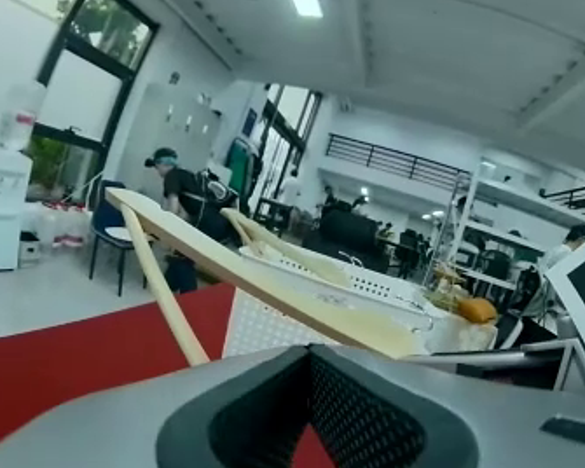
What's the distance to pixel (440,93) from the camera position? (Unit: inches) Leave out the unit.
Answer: 101.1
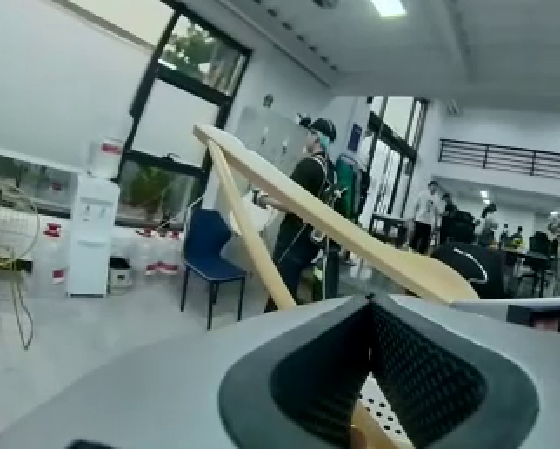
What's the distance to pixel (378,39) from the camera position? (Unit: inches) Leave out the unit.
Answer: 85.6
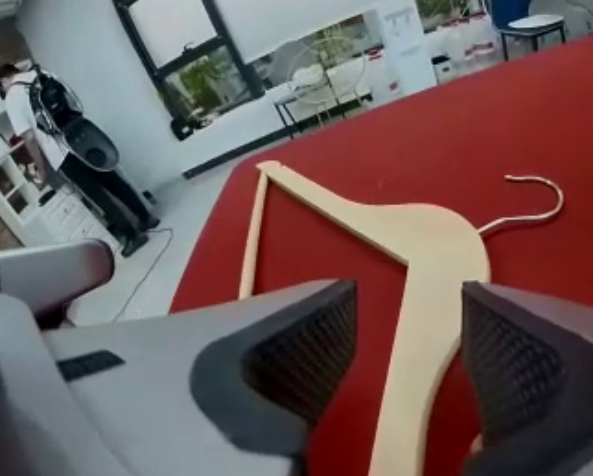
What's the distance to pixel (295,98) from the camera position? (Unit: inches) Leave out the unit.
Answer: 79.4
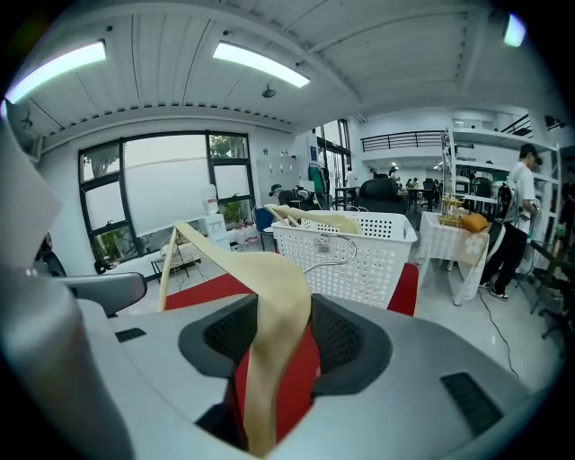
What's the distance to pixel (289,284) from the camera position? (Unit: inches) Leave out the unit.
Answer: 4.2
